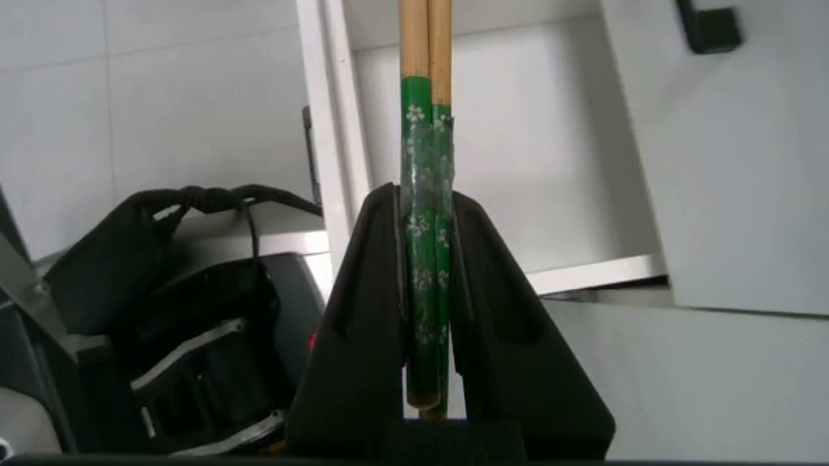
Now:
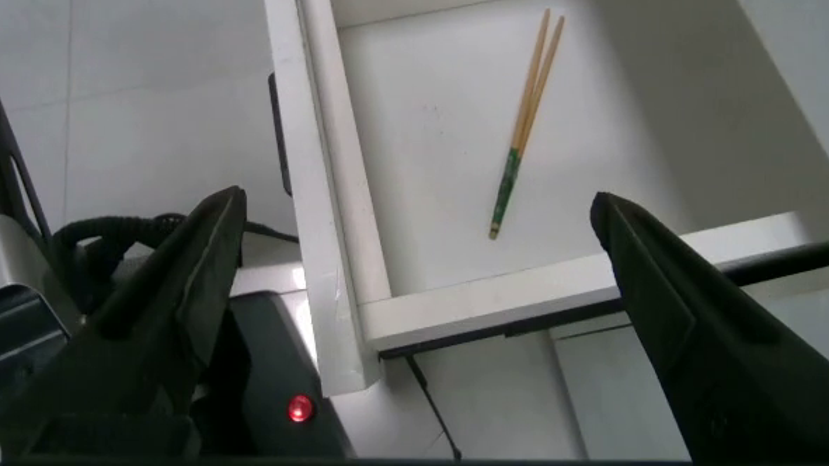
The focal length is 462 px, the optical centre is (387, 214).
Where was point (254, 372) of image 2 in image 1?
[282, 313]
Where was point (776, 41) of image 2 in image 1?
[643, 153]
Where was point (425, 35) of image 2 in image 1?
hidden
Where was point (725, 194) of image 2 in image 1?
[647, 210]
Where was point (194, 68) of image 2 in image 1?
[220, 31]
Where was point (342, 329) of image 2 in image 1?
hidden
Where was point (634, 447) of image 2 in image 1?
hidden
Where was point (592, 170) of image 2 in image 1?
[548, 185]
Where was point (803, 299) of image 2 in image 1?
[645, 311]
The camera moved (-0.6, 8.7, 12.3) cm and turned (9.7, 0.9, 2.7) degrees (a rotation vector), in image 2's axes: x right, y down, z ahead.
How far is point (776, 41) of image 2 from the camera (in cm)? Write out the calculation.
Match in image 1: (643, 153)
Lens distortion: small
With the camera's turn undone = (643, 153) rotated by (-9.7, -0.9, -2.7) degrees = (630, 220)
Parallax in y = 220 - 41 = 179 px
Pixels from centre = 220 - 214 = 6 px
Depth = (focal length * move down - pixels from centre * move ahead) / parallax = (462 * 8.7 - 6 * 12.3) / 179 = (4019.4 - 73.8) / 179 = 3945.6 / 179 = 22.0 cm
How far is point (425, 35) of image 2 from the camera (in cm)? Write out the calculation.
Match in image 1: hidden, so can't triangulate
Estimated depth: about 45.6 cm
